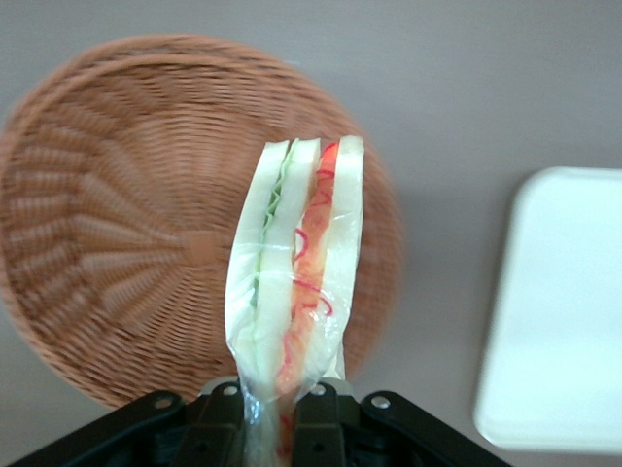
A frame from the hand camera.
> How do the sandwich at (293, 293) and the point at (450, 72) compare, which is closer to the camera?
sandwich at (293, 293)
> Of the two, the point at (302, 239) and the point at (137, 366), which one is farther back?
point at (137, 366)
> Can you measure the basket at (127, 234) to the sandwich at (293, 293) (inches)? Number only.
9.1
